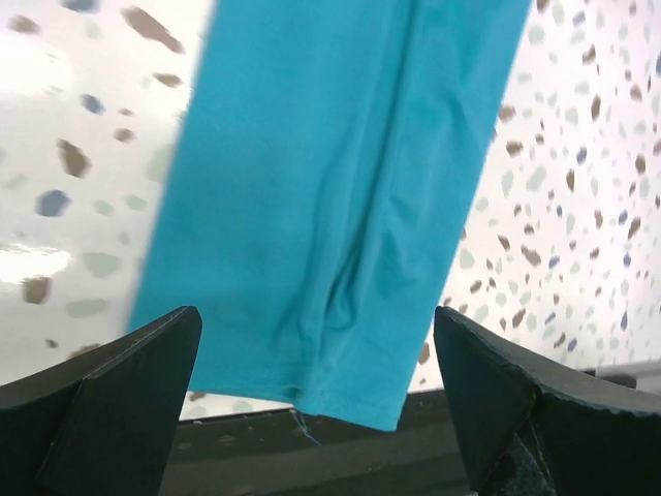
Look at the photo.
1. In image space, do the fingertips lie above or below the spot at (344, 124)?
Below.
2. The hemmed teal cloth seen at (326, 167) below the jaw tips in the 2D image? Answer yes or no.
No.
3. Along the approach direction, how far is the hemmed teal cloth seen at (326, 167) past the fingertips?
5.5 in forward.
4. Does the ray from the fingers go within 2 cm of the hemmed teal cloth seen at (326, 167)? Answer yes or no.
No
